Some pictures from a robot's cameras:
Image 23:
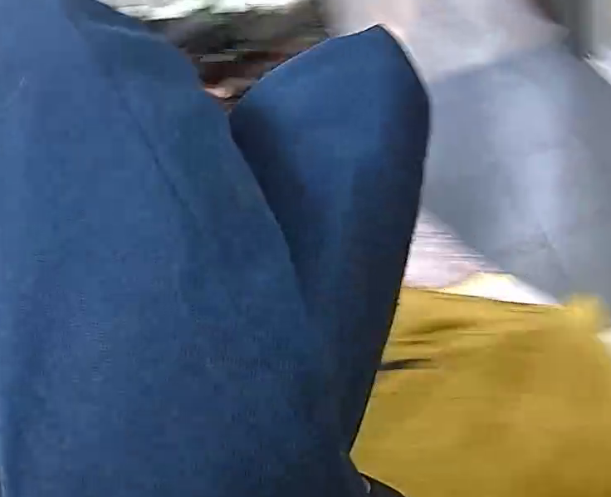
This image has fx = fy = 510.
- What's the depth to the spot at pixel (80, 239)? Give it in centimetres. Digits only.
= 7.6
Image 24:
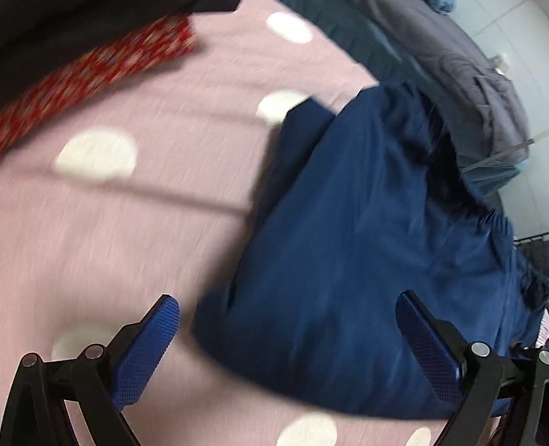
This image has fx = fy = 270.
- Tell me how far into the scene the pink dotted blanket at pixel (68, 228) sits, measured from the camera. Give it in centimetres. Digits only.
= 16.5
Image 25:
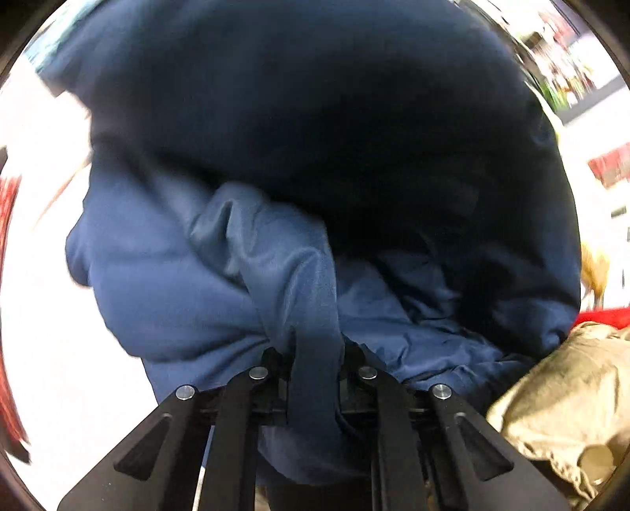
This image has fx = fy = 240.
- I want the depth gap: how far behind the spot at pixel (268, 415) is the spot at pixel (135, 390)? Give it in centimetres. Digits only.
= 10.9
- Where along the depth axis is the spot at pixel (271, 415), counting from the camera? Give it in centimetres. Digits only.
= 6.6
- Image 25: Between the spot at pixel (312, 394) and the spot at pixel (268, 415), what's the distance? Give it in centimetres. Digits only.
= 2.0
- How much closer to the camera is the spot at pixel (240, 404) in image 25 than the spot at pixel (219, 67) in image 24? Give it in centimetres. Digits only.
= 19.0
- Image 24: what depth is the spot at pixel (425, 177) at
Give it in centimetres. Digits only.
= 23.7
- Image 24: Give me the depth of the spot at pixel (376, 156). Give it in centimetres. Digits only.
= 21.0
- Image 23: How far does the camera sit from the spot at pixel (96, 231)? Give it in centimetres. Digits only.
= 7.6
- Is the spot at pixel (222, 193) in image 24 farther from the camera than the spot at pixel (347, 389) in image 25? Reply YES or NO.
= YES
